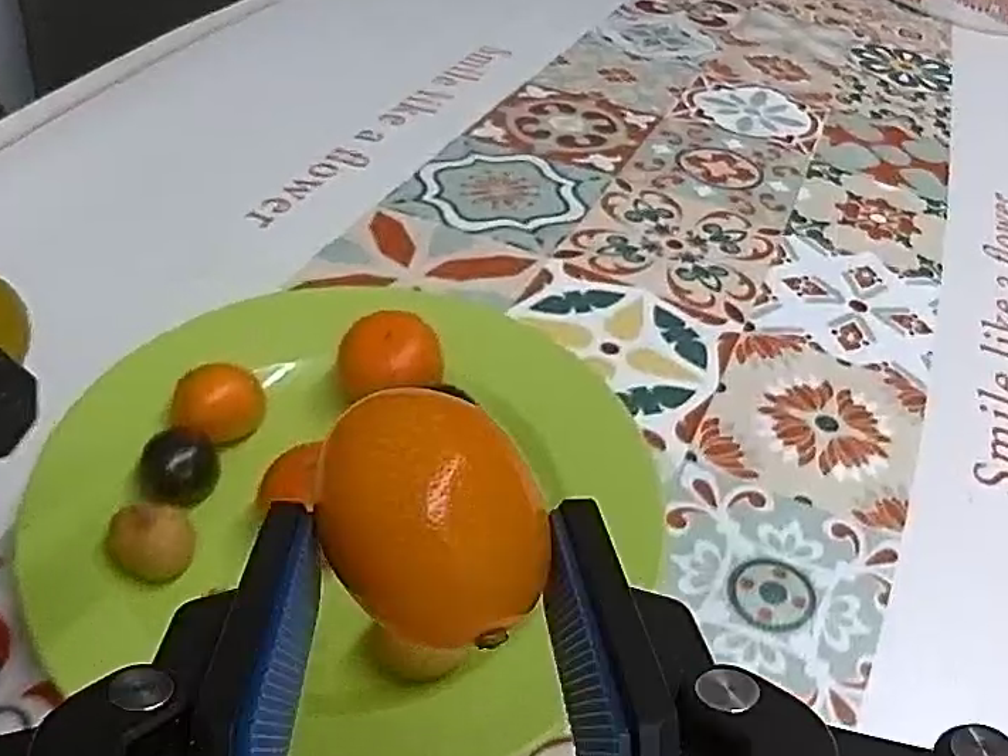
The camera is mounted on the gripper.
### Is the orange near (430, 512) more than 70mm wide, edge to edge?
no

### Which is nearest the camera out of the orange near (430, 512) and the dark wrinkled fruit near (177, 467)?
the orange

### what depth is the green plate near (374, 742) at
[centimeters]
21.7cm

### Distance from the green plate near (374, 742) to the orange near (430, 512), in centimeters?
14.6cm

